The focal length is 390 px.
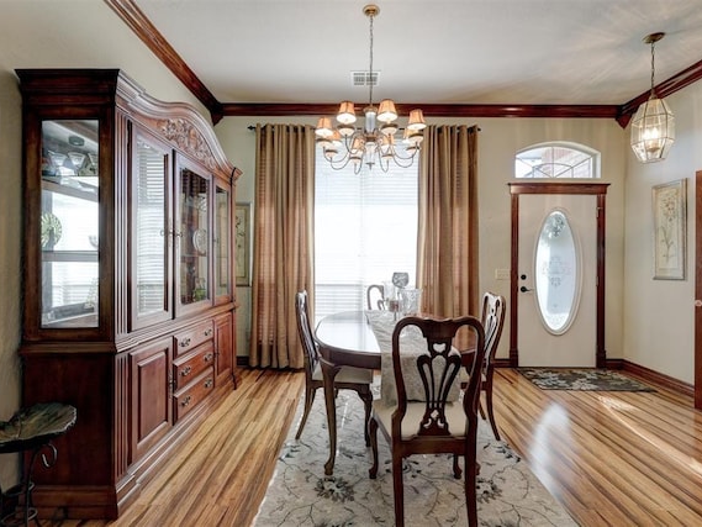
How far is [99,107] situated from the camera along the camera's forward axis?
1972 millimetres

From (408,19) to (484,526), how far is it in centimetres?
325

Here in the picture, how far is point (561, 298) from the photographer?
15.1 feet

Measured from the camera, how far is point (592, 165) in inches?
184

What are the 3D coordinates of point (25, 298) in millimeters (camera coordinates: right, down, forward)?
(-1630, 173, 1949)

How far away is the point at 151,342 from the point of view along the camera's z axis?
7.54 feet

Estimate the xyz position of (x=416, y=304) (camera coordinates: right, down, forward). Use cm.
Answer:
(48, 30, 286)

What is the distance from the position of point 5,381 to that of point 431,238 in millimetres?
3717

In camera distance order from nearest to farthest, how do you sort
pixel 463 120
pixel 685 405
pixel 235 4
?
pixel 235 4 < pixel 685 405 < pixel 463 120

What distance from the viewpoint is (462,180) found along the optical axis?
444cm

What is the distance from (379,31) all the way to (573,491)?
11.1 ft

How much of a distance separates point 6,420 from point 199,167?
6.46 ft

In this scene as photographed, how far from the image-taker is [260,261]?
4.45 meters

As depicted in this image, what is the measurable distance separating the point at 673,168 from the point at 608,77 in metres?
1.14

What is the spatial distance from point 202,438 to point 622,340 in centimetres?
467

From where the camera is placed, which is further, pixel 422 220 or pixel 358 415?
pixel 422 220

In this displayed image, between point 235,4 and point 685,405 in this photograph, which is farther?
point 685,405

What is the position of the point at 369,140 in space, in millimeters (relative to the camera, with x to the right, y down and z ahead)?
(137, -907, 2841)

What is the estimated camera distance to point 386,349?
81.5 inches

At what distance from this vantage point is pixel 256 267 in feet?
14.6

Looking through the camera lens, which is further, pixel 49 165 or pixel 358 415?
pixel 358 415

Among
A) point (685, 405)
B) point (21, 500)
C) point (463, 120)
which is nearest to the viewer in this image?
point (21, 500)

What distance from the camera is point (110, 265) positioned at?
198 centimetres
